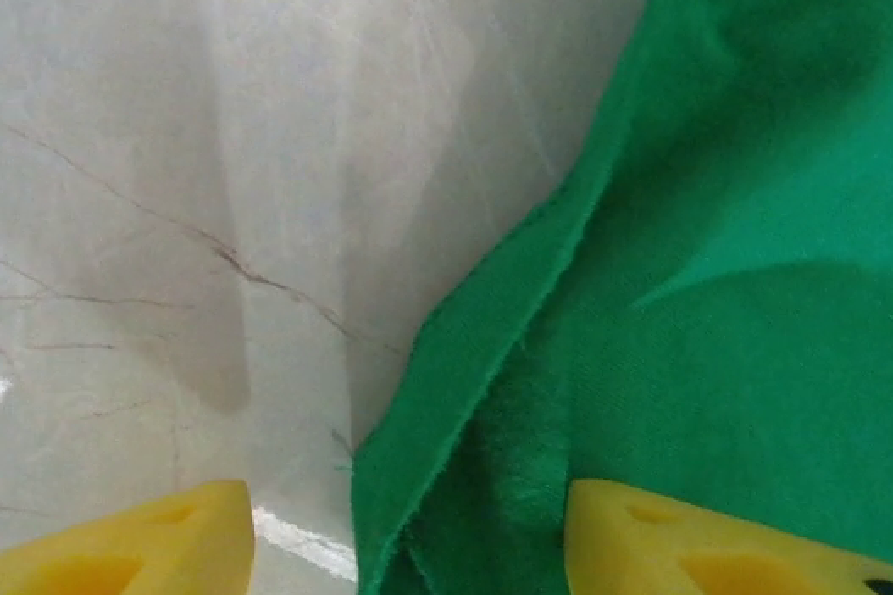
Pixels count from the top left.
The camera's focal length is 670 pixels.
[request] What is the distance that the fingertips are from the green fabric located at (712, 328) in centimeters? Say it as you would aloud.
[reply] six centimetres
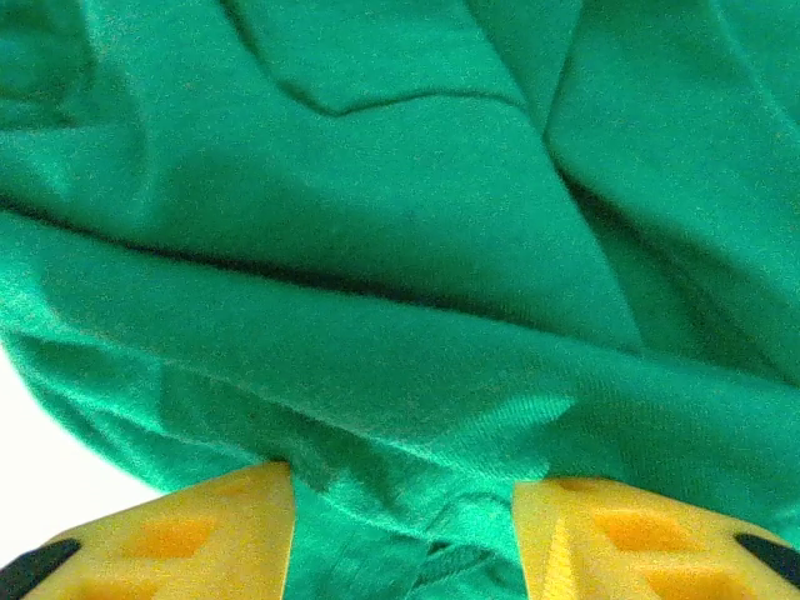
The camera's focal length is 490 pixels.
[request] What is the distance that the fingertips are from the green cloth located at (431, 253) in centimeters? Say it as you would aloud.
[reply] five centimetres
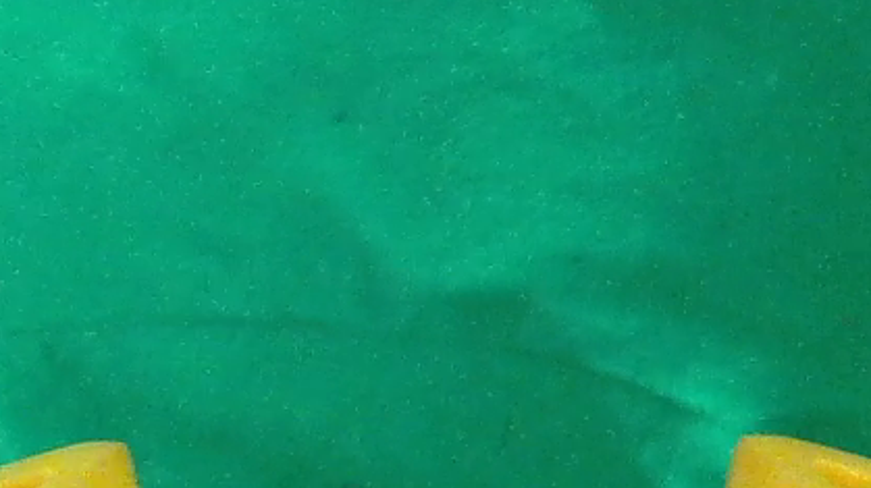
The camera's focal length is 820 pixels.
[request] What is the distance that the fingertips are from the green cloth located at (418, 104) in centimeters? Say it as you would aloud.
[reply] six centimetres
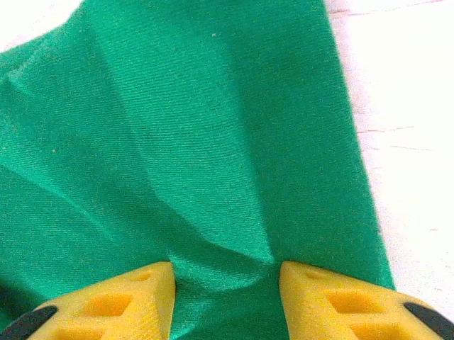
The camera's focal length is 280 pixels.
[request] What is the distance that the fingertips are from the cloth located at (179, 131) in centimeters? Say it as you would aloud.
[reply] five centimetres
